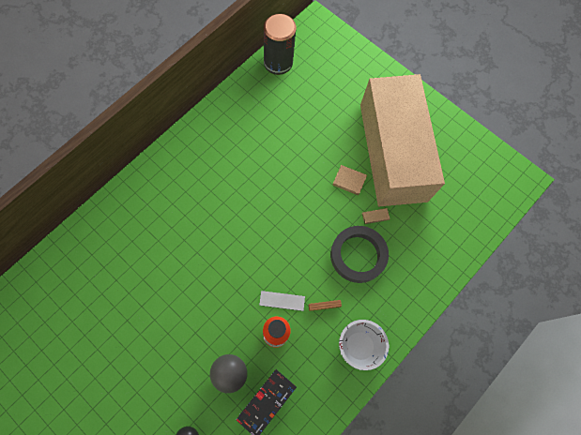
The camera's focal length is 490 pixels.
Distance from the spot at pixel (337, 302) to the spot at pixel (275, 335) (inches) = 6.5 inches
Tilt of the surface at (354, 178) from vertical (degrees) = 90 degrees
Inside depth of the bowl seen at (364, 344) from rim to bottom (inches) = 1.5 inches
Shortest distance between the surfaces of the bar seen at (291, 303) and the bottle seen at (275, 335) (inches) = 1.0 inches
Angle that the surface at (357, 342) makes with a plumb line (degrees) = 90 degrees
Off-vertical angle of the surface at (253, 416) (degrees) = 90 degrees
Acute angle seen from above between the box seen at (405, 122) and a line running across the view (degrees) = 84 degrees
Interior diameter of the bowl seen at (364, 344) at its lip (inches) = 3.1 inches
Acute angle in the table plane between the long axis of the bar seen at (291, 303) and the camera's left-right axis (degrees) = 6 degrees
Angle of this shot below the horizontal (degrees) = 71 degrees
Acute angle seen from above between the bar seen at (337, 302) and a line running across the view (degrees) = 8 degrees
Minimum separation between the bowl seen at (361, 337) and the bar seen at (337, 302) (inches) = 1.5 inches
